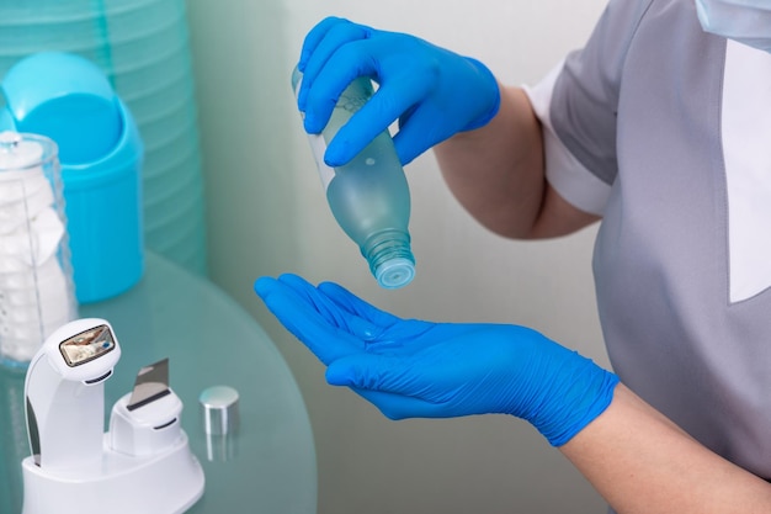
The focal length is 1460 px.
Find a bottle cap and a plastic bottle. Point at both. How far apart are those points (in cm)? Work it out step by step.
Bottle cap: at (219, 409), depth ~ 92.7 cm
Plastic bottle: at (368, 191), depth ~ 88.3 cm
Difference in the image plane ~ 16.6 cm
Depth difference = 92.7 - 88.3 = 4.4 cm
Distance = sqrt(difference in the image plane**2 + depth difference**2) = sqrt(16.6**2 + 4.4**2) = 17.2 cm
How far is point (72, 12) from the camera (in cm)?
118.2
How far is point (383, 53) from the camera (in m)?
0.950
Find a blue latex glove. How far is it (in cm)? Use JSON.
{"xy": [440, 361], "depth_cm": 86.4}
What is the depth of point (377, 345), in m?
0.893
